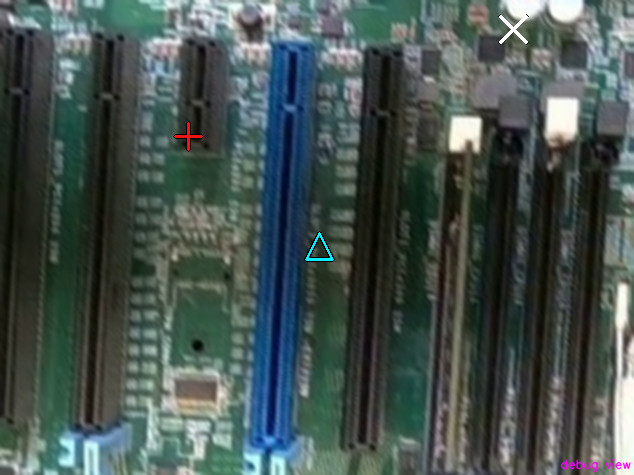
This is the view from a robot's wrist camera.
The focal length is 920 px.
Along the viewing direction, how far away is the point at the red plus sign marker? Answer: 20.6 cm
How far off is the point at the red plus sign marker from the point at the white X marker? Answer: 7.7 cm
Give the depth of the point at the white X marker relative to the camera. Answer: 20.8 cm
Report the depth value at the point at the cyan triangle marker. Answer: 21.3 cm
